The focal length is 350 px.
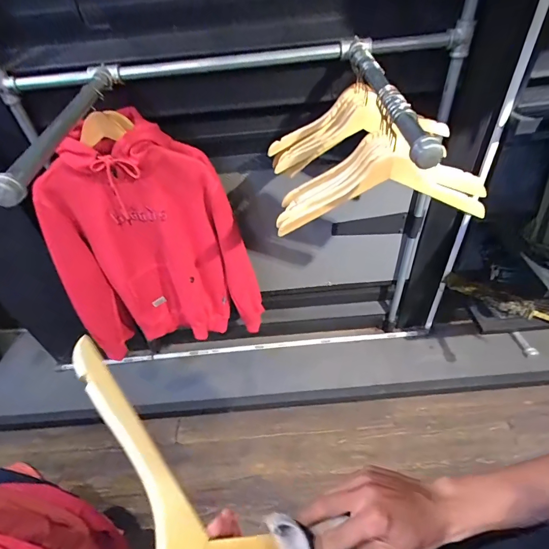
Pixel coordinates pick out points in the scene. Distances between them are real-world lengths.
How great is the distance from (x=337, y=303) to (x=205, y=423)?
781 mm

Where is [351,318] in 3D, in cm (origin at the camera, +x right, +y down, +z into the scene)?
(35.8, 20.7, 163.1)

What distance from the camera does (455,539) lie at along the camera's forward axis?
0.340m

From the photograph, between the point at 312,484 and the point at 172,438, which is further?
the point at 172,438

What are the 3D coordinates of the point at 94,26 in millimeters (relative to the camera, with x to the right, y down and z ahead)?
(-436, -602, 850)

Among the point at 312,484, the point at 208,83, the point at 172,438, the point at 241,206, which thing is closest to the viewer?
the point at 208,83

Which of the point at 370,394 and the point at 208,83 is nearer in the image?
the point at 208,83

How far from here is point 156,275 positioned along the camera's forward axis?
1168mm

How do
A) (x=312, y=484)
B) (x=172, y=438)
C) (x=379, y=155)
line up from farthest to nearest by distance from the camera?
(x=172, y=438)
(x=312, y=484)
(x=379, y=155)

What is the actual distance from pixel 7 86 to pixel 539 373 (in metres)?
2.055

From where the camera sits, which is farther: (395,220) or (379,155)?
(395,220)

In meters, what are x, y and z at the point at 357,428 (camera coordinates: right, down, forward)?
(0.341, 0.634, 1.440)

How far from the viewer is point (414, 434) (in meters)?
1.424

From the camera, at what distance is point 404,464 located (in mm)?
1385

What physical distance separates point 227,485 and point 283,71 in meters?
1.418

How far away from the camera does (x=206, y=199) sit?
0.973m

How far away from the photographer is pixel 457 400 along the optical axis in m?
1.464

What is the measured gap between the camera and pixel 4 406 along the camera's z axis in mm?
1523

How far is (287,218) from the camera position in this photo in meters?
0.730

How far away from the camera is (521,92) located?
0.935 m

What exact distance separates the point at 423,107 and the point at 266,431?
4.371 ft

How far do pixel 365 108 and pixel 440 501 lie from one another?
738 millimetres

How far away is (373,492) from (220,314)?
97.4cm
